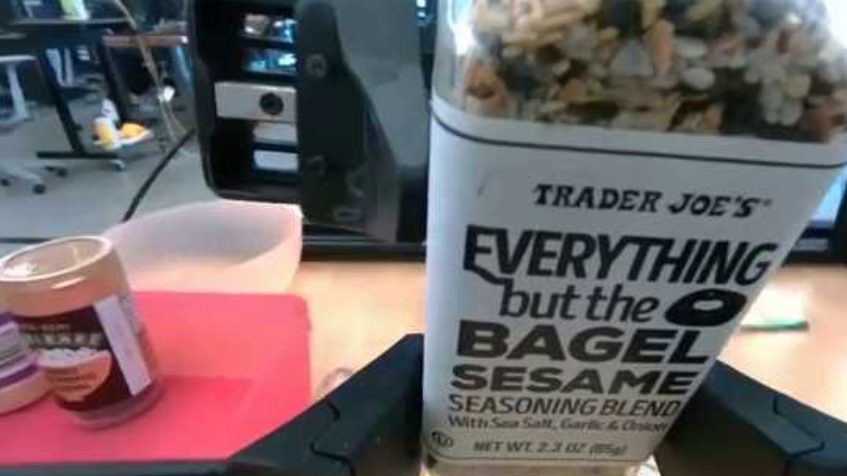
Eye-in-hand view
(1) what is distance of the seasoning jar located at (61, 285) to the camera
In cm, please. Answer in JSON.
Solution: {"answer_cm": 28.0}
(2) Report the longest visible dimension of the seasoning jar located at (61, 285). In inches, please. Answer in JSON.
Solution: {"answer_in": 4.7}
